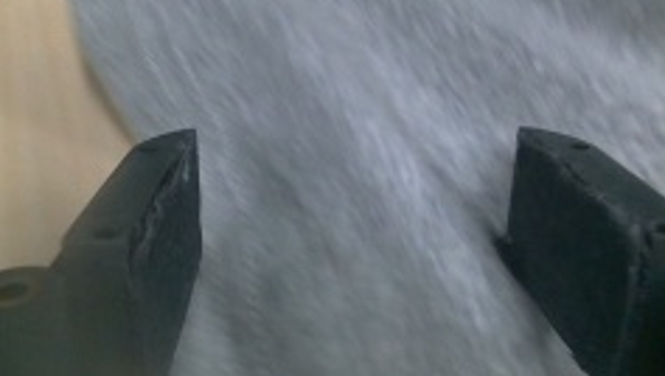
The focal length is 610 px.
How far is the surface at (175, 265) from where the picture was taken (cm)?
8.5 cm

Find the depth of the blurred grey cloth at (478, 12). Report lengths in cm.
12.3 cm

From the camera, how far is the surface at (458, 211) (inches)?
3.9 in

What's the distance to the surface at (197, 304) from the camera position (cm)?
9.7 cm

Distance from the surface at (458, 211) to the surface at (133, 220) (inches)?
2.0 in

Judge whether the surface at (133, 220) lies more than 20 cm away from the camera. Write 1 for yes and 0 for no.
0

